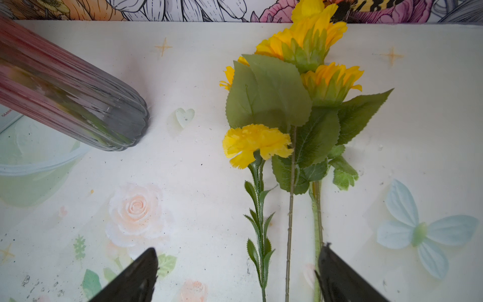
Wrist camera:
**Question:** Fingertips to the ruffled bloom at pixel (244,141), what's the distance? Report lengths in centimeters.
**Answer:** 10.4 cm

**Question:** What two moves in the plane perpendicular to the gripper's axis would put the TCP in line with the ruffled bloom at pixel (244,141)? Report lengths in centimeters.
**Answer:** right by 0.6 cm and up by 2.4 cm

